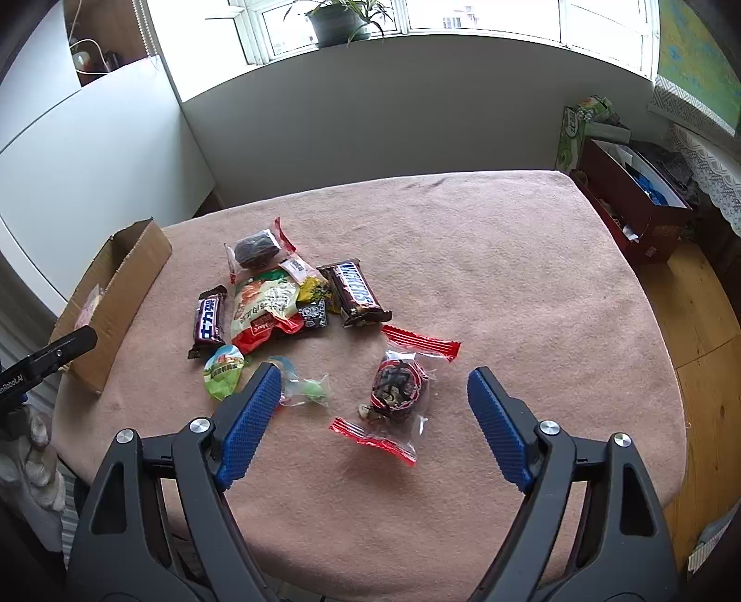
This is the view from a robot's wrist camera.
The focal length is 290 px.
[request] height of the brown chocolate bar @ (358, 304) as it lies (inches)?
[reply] About 0.8 in
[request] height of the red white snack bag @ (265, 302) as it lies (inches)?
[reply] About 0.6 in
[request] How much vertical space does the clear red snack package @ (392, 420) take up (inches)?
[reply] About 1.1 in
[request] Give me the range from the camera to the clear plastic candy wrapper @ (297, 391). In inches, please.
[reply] About 7.6 in
